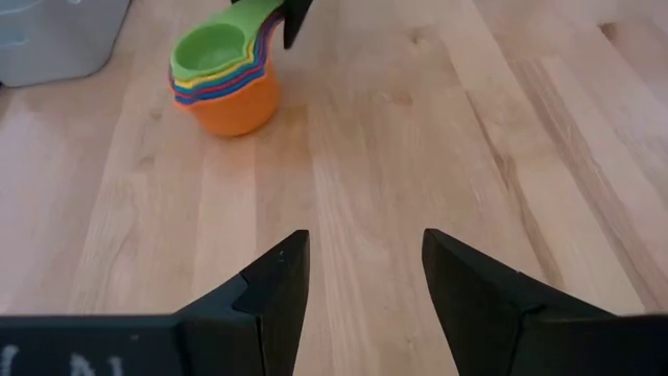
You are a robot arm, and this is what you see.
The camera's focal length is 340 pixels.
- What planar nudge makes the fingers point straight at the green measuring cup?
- 11.4 centimetres to the left / 7.2 centimetres up
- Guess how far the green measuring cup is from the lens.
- 27.8 centimetres
